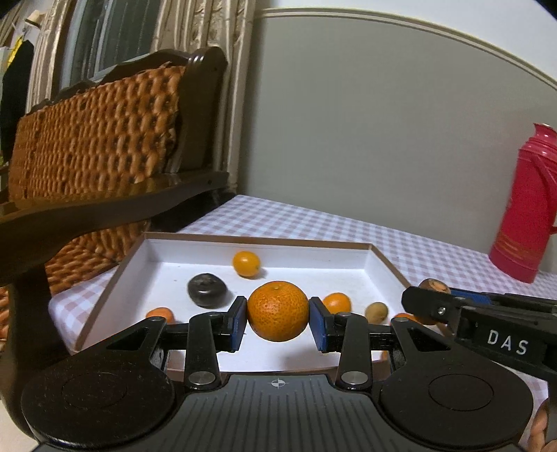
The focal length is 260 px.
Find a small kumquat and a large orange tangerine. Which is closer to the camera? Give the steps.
Small kumquat: pixel (246, 263), depth: about 32.1 cm
Large orange tangerine: pixel (277, 310), depth: about 13.3 cm
Comparison: 13.3 < 32.1
Answer: large orange tangerine
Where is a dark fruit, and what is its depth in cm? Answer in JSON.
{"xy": [206, 289], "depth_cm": 26.1}
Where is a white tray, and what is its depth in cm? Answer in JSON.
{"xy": [167, 250], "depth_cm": 33.1}
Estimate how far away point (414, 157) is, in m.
0.54
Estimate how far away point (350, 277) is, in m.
0.36
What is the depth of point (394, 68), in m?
0.48
